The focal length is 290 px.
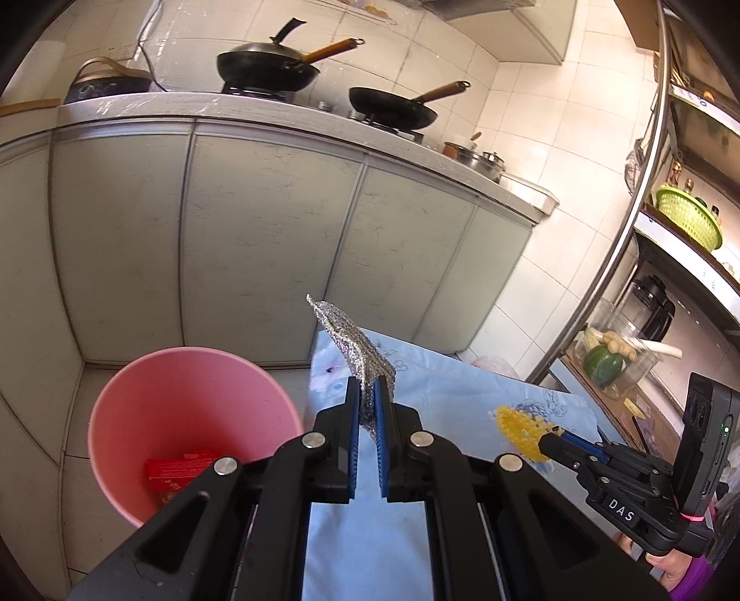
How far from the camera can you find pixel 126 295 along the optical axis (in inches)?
20.43

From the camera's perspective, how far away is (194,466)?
29.5cm

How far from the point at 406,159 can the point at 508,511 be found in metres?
0.703

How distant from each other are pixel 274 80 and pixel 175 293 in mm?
616

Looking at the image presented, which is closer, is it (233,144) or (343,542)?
(343,542)

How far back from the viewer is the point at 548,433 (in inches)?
6.84

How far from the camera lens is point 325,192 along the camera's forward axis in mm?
605

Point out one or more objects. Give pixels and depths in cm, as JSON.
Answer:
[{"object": "pink bin", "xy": [185, 416], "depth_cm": 30.5}]

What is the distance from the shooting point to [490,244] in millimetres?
925

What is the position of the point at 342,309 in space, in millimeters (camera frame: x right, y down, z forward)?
(-74, -12, 841)

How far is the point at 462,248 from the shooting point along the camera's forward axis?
887 millimetres

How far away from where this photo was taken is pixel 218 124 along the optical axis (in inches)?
16.29

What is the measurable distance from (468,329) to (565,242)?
22.30 inches

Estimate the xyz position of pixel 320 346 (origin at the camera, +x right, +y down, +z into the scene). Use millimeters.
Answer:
(-68, 47, 404)

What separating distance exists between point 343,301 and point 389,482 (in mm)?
766

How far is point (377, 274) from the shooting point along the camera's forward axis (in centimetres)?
81.3

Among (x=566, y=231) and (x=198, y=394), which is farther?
(x=566, y=231)

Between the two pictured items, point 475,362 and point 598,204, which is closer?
point 598,204
